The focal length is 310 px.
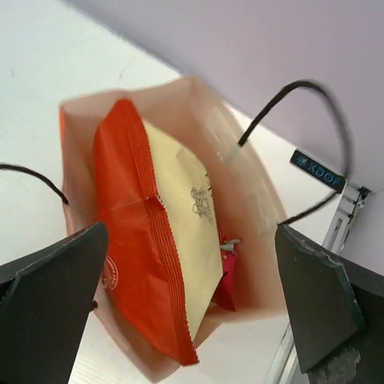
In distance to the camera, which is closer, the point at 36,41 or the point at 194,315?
the point at 194,315

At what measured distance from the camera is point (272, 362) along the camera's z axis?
1.480 feet

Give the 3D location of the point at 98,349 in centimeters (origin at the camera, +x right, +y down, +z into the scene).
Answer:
(-12.7, 21.4, 42.4)

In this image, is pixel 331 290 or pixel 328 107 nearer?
pixel 331 290

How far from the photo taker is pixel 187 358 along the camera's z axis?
0.186 m

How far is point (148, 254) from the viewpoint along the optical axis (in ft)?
0.664

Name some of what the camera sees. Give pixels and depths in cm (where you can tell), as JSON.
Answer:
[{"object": "red-orange chip bag", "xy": [141, 248], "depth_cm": 20.5}, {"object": "small maroon wrapper", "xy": [228, 273]}]

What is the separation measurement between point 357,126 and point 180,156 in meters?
0.357

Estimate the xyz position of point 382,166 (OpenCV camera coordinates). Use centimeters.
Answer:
(31.8, -4.2, 50.6)

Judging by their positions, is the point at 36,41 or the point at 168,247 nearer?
the point at 168,247

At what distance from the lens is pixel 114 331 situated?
202 millimetres

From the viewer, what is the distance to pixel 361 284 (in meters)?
0.076

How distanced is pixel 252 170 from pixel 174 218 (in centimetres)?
8.4

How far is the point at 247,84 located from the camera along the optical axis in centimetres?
52.5

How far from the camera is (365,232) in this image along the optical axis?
1.731 feet

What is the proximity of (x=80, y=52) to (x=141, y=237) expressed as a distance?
48.3 cm

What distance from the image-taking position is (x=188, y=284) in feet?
0.677

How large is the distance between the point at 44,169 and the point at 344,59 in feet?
1.495
